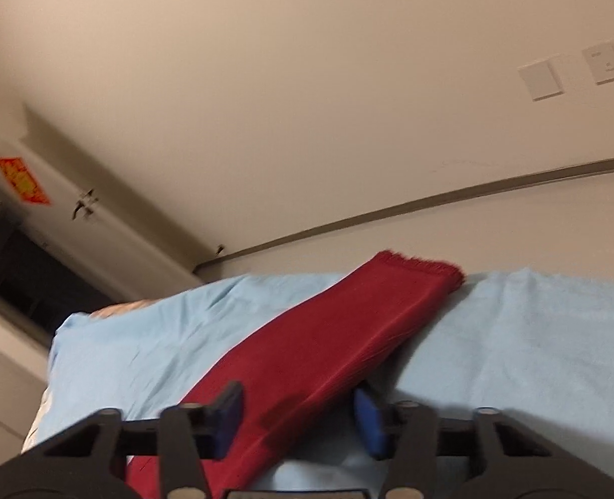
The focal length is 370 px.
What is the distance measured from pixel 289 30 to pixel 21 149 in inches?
63.34

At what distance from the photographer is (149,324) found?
1.017 feet

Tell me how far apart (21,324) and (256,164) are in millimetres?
2366

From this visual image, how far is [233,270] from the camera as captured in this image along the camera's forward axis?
2176 mm

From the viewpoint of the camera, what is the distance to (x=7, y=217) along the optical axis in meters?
3.09

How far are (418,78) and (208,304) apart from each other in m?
0.91

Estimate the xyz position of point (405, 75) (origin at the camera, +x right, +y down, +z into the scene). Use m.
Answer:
(0.270, -0.488, 0.929)

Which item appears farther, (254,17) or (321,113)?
(321,113)

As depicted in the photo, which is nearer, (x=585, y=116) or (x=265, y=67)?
(x=585, y=116)

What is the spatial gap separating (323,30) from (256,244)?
126.7cm

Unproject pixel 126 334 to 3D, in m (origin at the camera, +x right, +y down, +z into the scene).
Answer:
(-0.192, 0.086, 0.355)

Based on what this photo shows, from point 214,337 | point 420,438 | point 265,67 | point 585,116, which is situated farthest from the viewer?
point 265,67

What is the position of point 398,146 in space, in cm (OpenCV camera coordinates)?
(29.4, -33.7, 114.7)

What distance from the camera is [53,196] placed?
6.008 ft

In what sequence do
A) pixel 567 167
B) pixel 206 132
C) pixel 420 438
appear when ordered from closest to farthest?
pixel 420 438
pixel 567 167
pixel 206 132

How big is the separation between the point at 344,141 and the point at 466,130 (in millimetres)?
415

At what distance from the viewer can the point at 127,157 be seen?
6.003 feet

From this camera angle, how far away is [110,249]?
217.1 centimetres

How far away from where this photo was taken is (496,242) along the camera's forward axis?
970 millimetres

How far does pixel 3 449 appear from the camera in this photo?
1666 millimetres

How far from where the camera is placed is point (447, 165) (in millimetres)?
1115

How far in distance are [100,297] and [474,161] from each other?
3.96 m

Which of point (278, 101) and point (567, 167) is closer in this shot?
point (567, 167)
